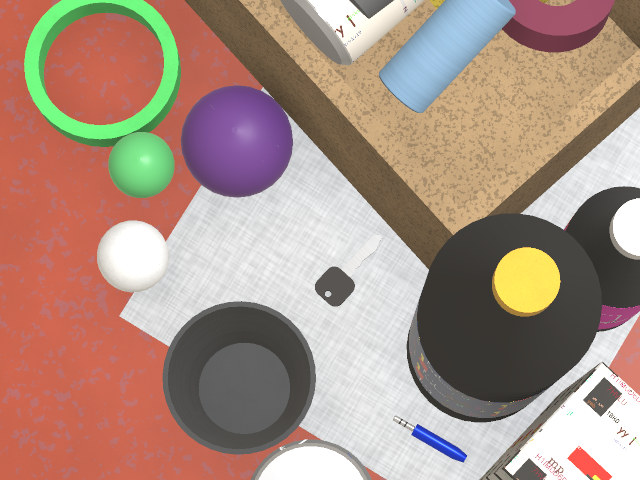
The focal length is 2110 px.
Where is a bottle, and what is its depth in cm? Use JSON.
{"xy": [502, 316], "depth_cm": 98.6}
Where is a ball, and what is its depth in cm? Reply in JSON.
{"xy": [132, 256], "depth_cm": 123.5}
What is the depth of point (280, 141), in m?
1.234
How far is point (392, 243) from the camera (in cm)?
127.9
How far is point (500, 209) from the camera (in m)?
1.141
